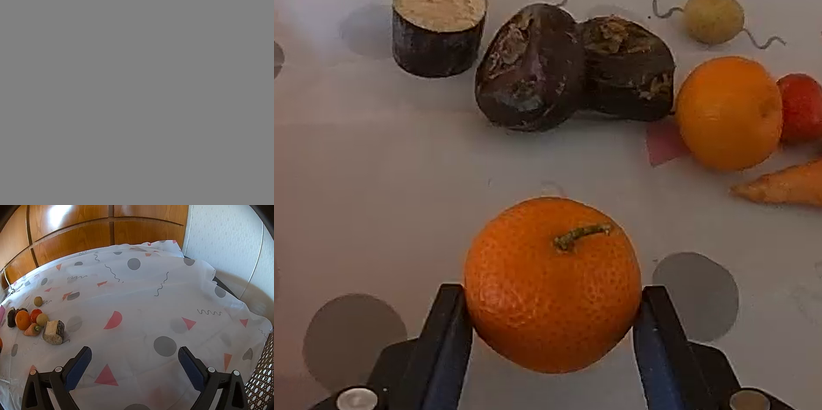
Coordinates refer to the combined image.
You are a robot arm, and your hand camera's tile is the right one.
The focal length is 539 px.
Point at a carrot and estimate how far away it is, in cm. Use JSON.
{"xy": [809, 182], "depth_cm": 18.0}
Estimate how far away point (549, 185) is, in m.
0.177
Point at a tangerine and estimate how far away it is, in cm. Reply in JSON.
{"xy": [553, 286], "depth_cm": 10.0}
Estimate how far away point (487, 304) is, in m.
0.104
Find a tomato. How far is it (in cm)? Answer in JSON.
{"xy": [806, 108], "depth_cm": 19.3}
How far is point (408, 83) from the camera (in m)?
0.193
